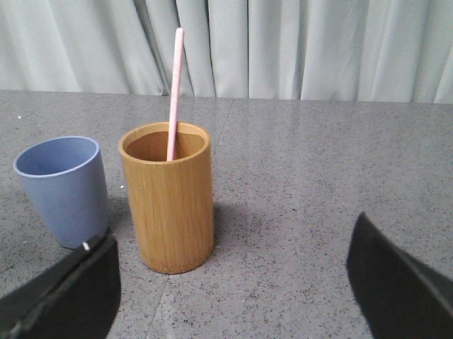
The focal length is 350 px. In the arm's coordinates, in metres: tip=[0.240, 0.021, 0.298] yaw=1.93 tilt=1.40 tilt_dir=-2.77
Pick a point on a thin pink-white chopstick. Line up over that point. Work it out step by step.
Thin pink-white chopstick: at (180, 32)
Spot straight below the gripper: below the image
Error right in the image ≈ -0.045 m
Error up in the image ≈ 0.265 m
Image right, in the arm's axes = (cos(yaw), sin(yaw)) = (cos(1.93), sin(1.93)) = (-0.352, 0.936)
Image up, in the arm's axes = (-sin(yaw), cos(yaw)) = (-0.936, -0.352)
Move = error right * image right + error up * image up = -0.045 * (-0.352, 0.936) + 0.265 * (-0.936, -0.352) = (-0.232, -0.135) m
New position = tip + move = (0.240, 0.021) + (-0.232, -0.135) = (0.008, -0.114) m
Length of the move = sqrt((-0.232)^2 + (-0.135)^2) = 0.268 m
Already lined up (within 0.02 m)? 0.268 >= 0.02, so no
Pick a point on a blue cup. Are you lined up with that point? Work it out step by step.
Blue cup: at (55, 159)
Spot straight below the gripper: below the image
Error right in the image ≈ -0.191 m
Error up in the image ≈ 0.239 m
Image right, in the arm's axes = (cos(yaw), sin(yaw)) = (cos(1.93), sin(1.93)) = (-0.352, 0.936)
Image up, in the arm's axes = (-sin(yaw), cos(yaw)) = (-0.936, -0.352)
Move = error right * image right + error up * image up = -0.191 * (-0.352, 0.936) + 0.239 * (-0.936, -0.352) = (-0.156, -0.263) m
New position = tip + move = (0.240, 0.021) + (-0.156, -0.263) = (0.084, -0.242) m
Length of the move = sqrt((-0.156)^2 + (-0.263)^2) = 0.306 m
Lined up (within 0.02 m)? 0.306 >= 0.02, so no
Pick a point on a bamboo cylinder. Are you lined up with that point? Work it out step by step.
Bamboo cylinder: at (170, 192)
Spot straight below the gripper: below the image
Error right in the image ≈ -0.055 m
Error up in the image ≈ 0.155 m
Image right, in the arm's axes = (cos(yaw), sin(yaw)) = (cos(1.93), sin(1.93)) = (-0.352, 0.936)
Image up, in the arm's axes = (-sin(yaw), cos(yaw)) = (-0.936, -0.352)
Move = error right * image right + error up * image up = -0.055 * (-0.352, 0.936) + 0.155 * (-0.936, -0.352) = (-0.126, -0.106) m
New position = tip + move = (0.240, 0.021) + (-0.126, -0.106) = (0.114, -0.085) m
Length of the move = sqrt((-0.126)^2 + (-0.106)^2) = 0.165 m
Lined up (within 0.02 m)? 0.165 >= 0.02, so no
